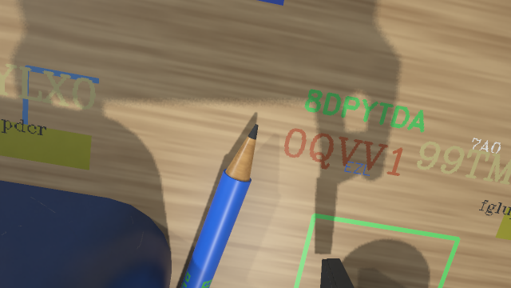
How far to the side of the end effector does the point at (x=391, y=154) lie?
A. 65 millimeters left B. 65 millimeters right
B
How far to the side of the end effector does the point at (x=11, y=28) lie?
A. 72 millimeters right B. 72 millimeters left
B
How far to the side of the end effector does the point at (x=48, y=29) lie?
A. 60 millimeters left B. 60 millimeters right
A
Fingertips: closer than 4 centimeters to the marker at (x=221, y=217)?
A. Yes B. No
A
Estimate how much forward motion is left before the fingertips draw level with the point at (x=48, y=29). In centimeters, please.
0.8 centimeters.
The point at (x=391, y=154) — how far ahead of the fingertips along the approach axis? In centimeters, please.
1.2 centimeters.
